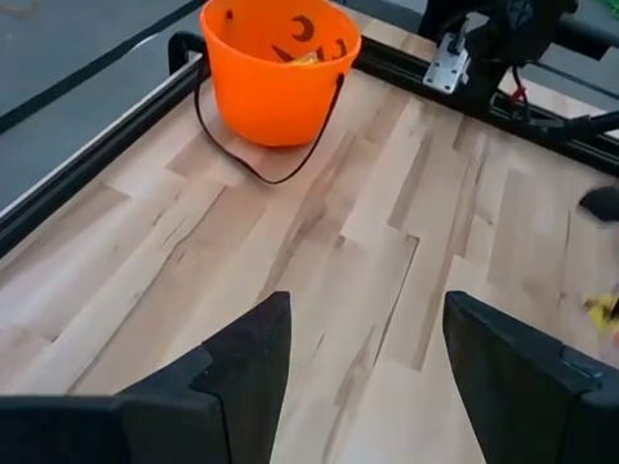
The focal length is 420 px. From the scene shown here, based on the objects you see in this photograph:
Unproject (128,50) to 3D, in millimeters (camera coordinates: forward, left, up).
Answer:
(2028, 858, 861)

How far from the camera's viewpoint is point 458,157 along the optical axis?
591 mm

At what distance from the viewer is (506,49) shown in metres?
0.564

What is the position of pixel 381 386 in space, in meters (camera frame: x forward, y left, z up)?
(0.383, -0.067, -0.143)

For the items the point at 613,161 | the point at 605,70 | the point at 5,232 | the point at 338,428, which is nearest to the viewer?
the point at 338,428

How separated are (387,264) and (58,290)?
327mm

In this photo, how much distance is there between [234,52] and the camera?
0.427 m

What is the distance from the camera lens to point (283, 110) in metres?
0.475

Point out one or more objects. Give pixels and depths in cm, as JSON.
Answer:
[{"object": "orange bucket", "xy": [283, 77], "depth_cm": 43.9}]

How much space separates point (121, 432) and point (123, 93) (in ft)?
6.794

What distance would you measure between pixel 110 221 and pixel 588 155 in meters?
0.672

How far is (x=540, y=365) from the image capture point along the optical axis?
64mm

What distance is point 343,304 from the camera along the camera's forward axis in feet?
1.405

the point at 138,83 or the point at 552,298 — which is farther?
the point at 138,83

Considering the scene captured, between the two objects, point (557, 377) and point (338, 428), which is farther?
point (338, 428)

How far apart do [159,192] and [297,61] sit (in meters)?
0.262

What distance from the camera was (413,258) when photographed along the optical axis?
0.475m

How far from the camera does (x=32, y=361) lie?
358mm
